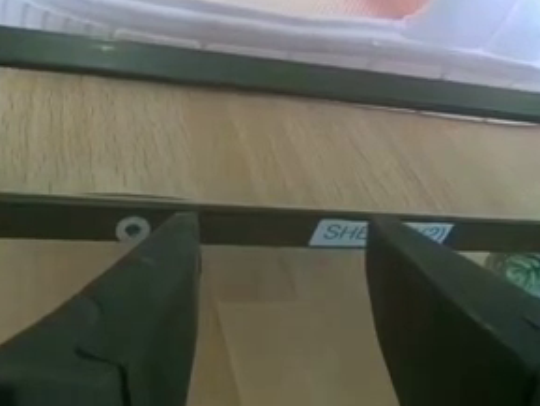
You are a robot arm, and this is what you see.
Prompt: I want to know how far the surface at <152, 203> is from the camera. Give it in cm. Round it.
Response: 13 cm

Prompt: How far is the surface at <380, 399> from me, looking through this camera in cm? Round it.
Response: 30 cm

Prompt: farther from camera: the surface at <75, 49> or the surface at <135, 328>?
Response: The surface at <75, 49>

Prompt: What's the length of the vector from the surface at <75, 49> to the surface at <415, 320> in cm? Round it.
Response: 7 cm

